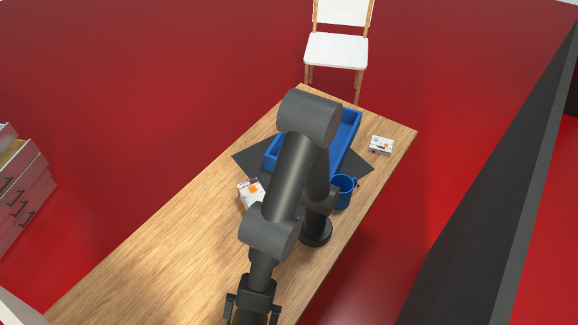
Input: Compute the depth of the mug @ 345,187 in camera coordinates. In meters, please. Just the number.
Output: 1.24
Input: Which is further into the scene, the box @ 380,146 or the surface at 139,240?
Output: box @ 380,146
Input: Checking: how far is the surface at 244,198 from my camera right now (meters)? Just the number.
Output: 1.17
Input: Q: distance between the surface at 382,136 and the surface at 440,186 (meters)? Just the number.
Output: 1.08
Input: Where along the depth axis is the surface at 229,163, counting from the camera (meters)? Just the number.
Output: 1.36
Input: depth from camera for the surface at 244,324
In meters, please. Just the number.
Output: 0.86
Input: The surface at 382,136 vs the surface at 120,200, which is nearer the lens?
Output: surface at 382,136
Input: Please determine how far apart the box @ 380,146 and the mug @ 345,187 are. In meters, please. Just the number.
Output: 0.27
